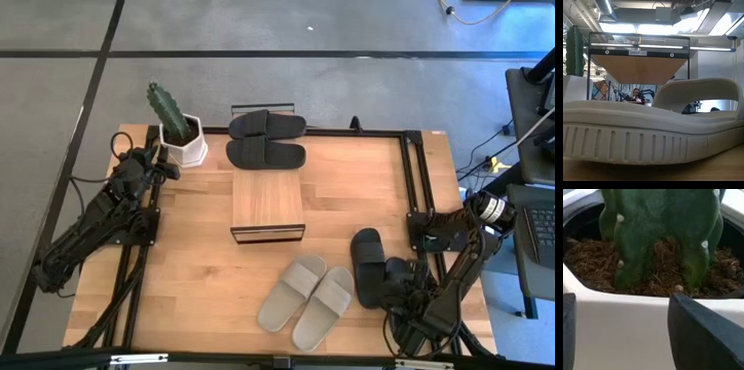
- the point at 649,293 depth (from camera) (millimeters): 170
- the pot at 653,320 camera distance (millimeters): 143
- direct distance the point at 700,274–the pot at 653,320 (millimeters): 42
- depth reading for the point at 700,274 (millimeters): 173
- the point at 690,216 z-depth (millimeters): 158
